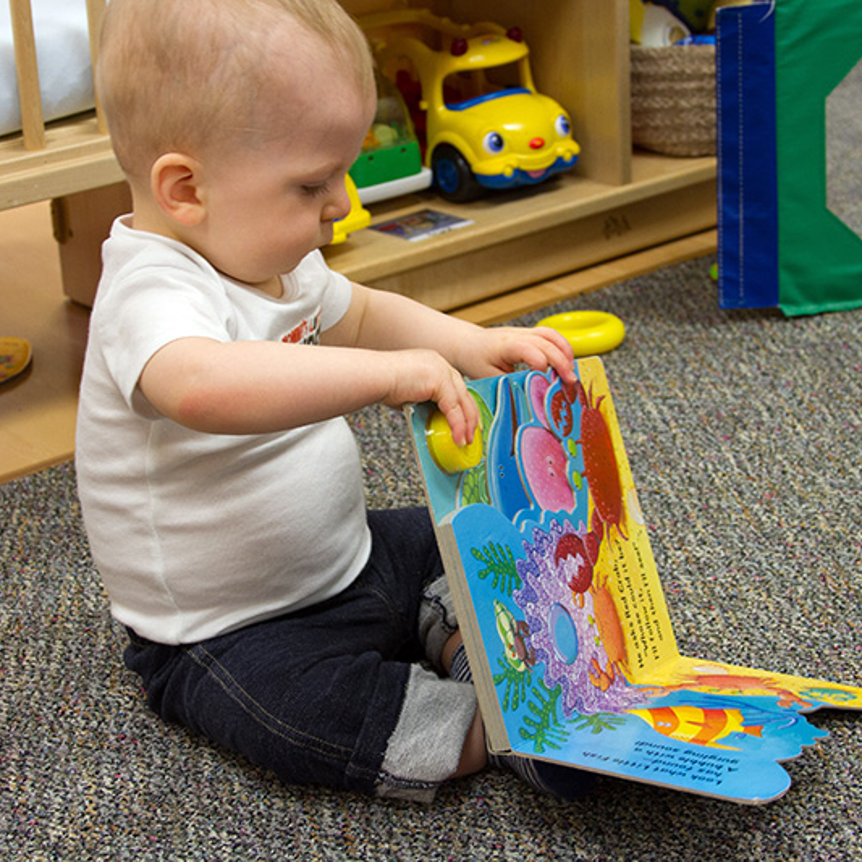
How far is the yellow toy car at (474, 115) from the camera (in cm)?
155.3
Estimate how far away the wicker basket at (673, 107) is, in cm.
163.5
